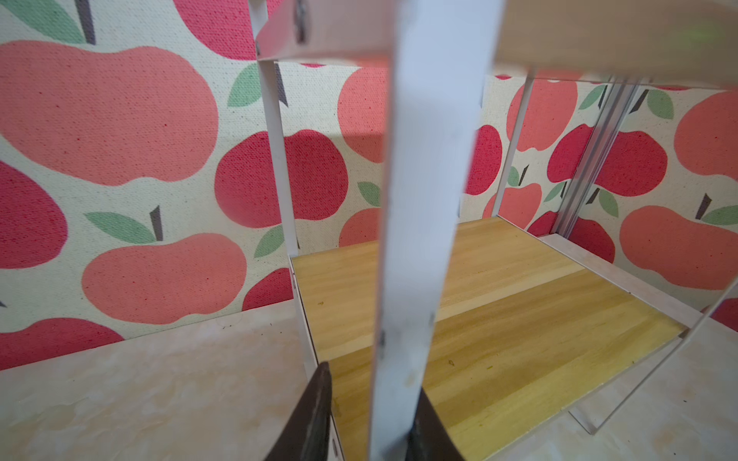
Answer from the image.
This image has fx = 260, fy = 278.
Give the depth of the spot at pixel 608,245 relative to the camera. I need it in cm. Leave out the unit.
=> 63
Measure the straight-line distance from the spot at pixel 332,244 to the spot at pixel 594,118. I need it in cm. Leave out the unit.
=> 65
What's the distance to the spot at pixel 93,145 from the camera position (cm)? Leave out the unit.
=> 27
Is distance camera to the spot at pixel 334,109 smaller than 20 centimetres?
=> Nope.
